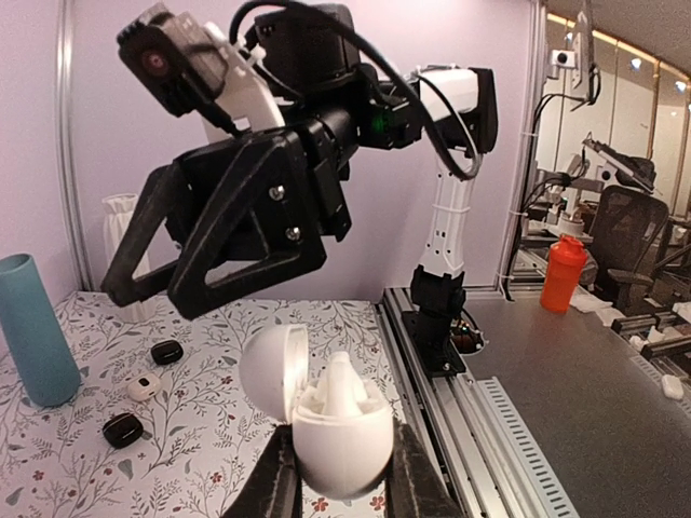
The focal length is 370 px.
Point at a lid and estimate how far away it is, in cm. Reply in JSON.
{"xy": [274, 362], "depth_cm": 8.2}
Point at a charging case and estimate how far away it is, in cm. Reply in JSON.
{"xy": [339, 416], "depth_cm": 7.1}
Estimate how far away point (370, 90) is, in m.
0.250
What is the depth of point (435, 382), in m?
0.533
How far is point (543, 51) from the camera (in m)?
0.642
